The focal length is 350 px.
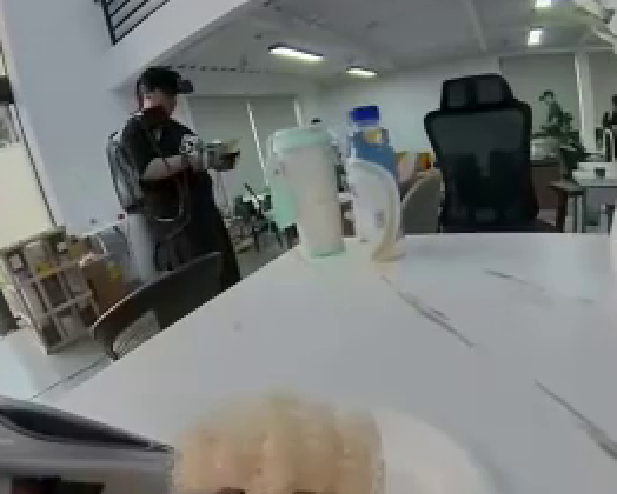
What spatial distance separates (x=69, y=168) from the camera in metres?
3.301

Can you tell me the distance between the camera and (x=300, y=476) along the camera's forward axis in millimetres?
101

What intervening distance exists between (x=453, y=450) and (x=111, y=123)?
14.729 ft

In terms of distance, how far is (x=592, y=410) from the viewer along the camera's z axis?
164 mm

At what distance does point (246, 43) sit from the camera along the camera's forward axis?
4.120 meters

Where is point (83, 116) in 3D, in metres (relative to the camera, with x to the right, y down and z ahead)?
(-2.410, -1.529, 3.434)

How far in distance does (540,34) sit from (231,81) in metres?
4.517

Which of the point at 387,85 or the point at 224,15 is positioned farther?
the point at 387,85

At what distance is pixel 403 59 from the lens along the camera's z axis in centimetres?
541.1

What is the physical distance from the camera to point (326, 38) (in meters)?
4.527

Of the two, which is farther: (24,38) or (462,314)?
(24,38)

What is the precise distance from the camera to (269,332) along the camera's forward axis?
13.06 inches

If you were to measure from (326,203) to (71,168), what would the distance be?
3844 mm

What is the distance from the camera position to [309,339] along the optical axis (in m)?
0.304

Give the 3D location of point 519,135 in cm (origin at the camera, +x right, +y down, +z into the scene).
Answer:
(99.6, -55.3, 158.5)

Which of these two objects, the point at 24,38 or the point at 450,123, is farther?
the point at 24,38

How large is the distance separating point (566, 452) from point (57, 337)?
10.141ft

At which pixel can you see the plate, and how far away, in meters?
[462,481], 0.136 meters

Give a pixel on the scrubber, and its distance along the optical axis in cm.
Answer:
(269, 452), 10.6 cm
